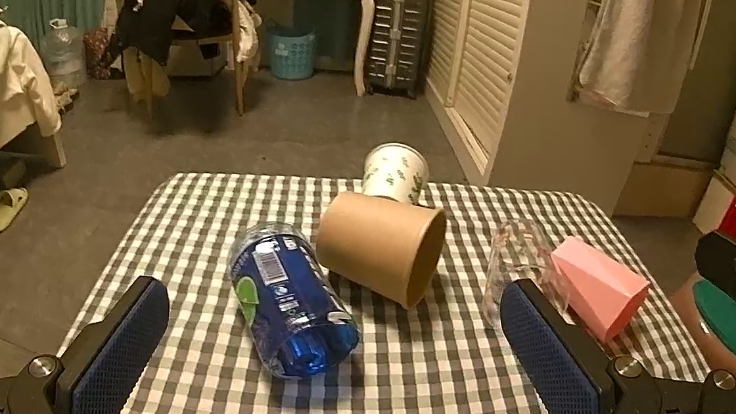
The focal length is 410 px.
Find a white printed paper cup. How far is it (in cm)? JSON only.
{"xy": [393, 173], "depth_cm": 40.0}
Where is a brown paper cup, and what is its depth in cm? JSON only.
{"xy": [382, 255], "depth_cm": 29.7}
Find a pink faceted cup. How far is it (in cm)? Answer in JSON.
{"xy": [599, 298], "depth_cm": 27.6}
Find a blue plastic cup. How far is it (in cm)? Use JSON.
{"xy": [294, 298], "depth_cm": 24.9}
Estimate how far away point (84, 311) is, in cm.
28.4
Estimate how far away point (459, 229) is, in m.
0.422
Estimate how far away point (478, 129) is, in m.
1.562
